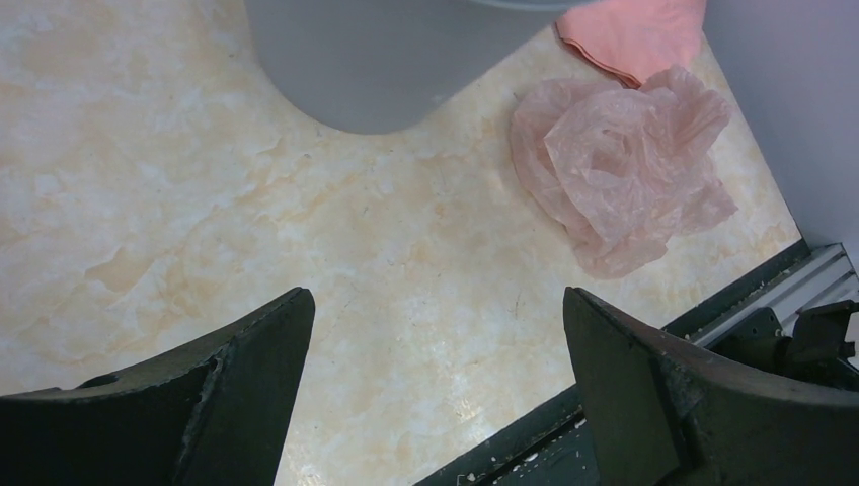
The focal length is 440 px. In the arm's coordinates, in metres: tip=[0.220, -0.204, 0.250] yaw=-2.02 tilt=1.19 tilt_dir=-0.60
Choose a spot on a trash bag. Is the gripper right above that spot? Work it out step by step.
Trash bag: at (610, 142)
Spot straight below the gripper: (334, 343)
Gap right in the image ≈ 0.219 m
Gap up in the image ≈ 0.179 m
Image right, in the arm's axes = (cos(yaw), sin(yaw)) = (cos(-2.02), sin(-2.02)) = (-0.434, -0.901)
Image up, in the arm's axes = (-sin(yaw), cos(yaw)) = (0.901, -0.434)
Move = gap right * image right + gap up * image up = 0.219 * (-0.434, -0.901) + 0.179 * (0.901, -0.434) = (0.066, -0.275) m
Goal = tip + move = (0.220, -0.204) + (0.066, -0.275) = (0.286, -0.479) m
Distance to move = sqrt(0.066^2 + (-0.275)^2) = 0.283 m
Lined up (within 0.02 m)? 0.283 >= 0.02, so no
